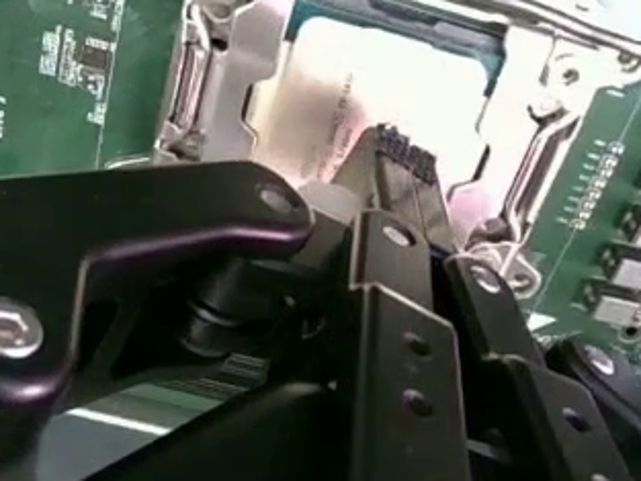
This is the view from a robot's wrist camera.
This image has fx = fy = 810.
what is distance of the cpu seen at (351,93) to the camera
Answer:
16.0 cm
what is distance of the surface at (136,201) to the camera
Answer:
10.0 cm
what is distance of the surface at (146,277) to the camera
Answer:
9.7 cm
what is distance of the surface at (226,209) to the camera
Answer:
10.7 cm
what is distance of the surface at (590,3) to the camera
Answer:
15.7 cm
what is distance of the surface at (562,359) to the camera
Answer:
12.1 cm
